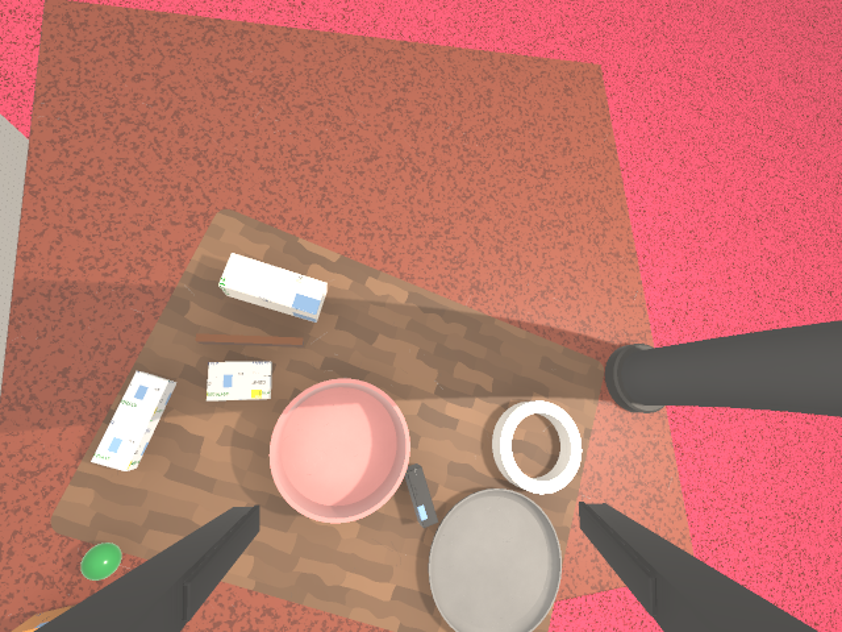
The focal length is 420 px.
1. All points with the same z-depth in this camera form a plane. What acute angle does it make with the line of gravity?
72°
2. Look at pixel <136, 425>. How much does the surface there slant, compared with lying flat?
0°
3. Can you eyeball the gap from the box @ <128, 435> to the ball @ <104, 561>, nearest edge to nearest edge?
6.4 centimetres
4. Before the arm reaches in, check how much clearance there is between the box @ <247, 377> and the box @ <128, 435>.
3.2 centimetres
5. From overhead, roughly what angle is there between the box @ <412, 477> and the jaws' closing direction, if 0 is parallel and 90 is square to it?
72°
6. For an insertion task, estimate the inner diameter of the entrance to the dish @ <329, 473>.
12.8 centimetres
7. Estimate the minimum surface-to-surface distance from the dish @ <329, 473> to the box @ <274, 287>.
7.0 centimetres
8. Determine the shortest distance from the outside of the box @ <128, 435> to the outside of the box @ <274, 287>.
10.4 centimetres
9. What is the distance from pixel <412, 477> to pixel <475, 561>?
12.3 centimetres
